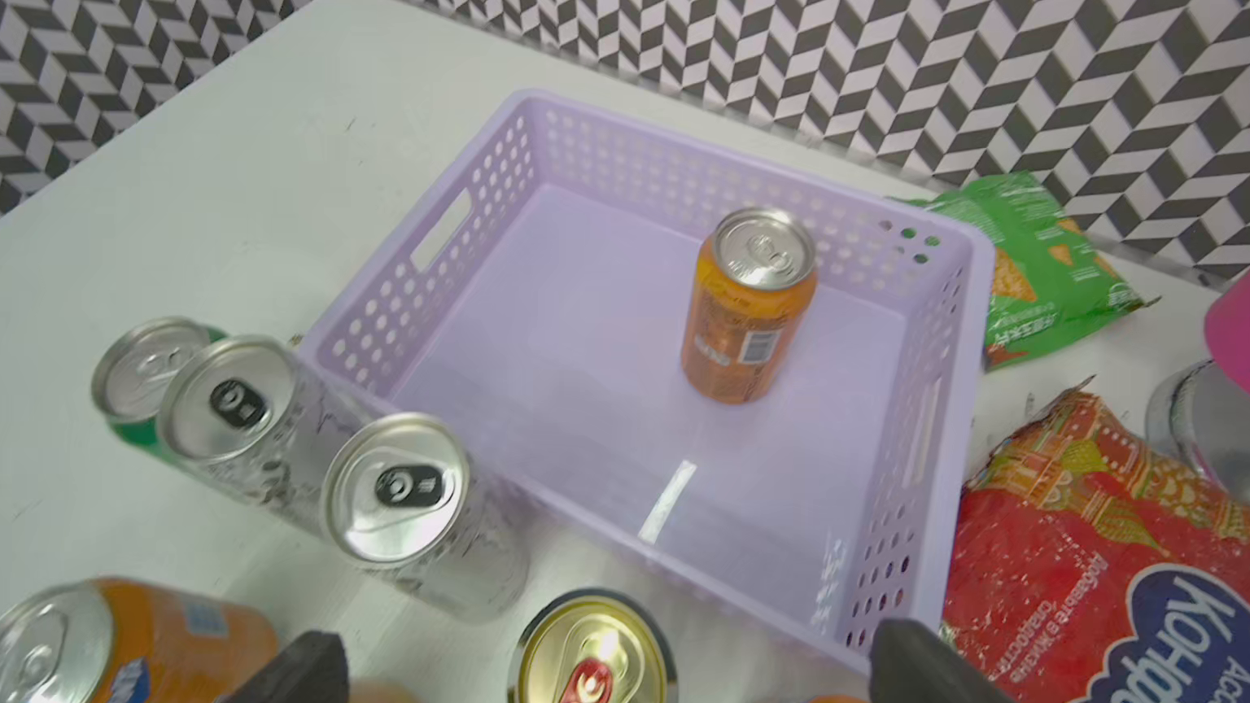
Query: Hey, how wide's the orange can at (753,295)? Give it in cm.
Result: ~5.7 cm
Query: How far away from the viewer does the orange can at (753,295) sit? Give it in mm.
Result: ~283 mm
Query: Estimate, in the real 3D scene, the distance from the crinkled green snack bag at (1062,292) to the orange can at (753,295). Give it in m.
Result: ~0.261 m
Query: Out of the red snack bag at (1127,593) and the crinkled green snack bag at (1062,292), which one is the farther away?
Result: the crinkled green snack bag
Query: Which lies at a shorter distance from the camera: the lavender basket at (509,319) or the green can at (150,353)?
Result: the green can
